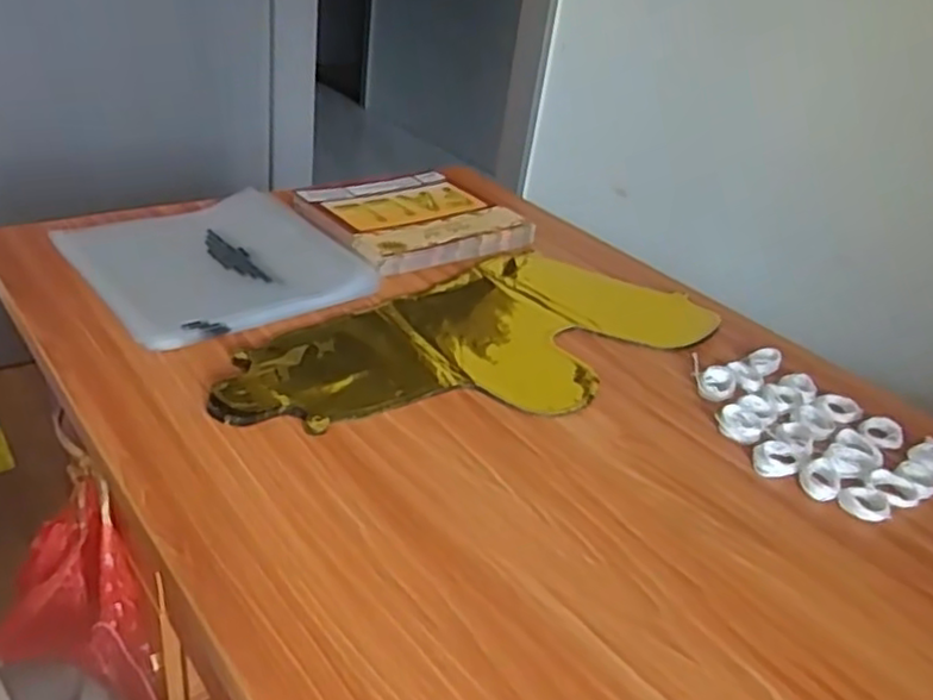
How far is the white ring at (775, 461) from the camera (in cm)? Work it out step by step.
Opposite edges: (751, 458), (805, 458)
True size ≈ 3.8 cm
Size in the image = 805 - 751 = 54 px
Focal length ≈ 770 px
Depth = focal length · true size / size in the image = 770 · 3.8 / 54 = 54.2 cm
